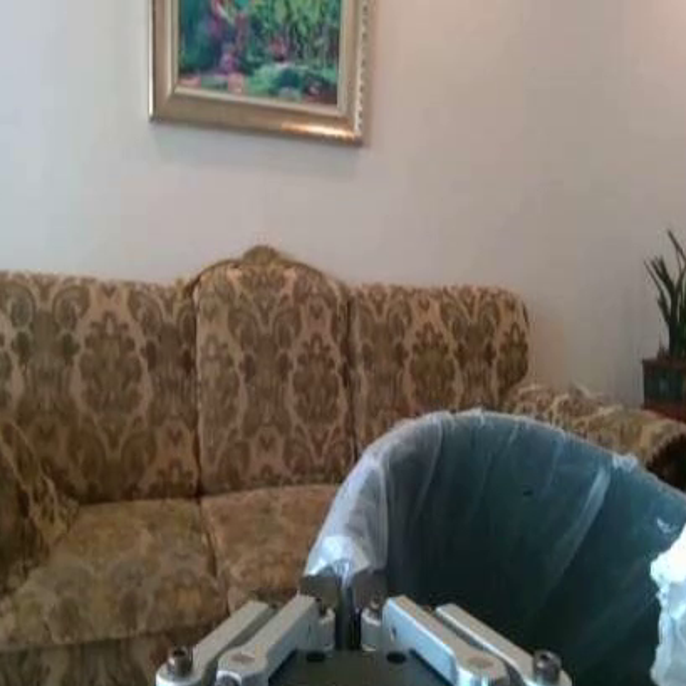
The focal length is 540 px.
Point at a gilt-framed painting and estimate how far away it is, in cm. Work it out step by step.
Location: (260, 64)
Edge pixels: (153, 72), (366, 72)
Size in pixels = 366 − 153 = 213 px
Real size ≈ 79.4 cm
Distance = focal length × real size ÷ size in pixels = 540 × 79.4 ÷ 213 = 201.3 cm
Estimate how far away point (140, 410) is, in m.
1.665
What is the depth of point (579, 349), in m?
2.627
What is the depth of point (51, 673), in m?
1.047
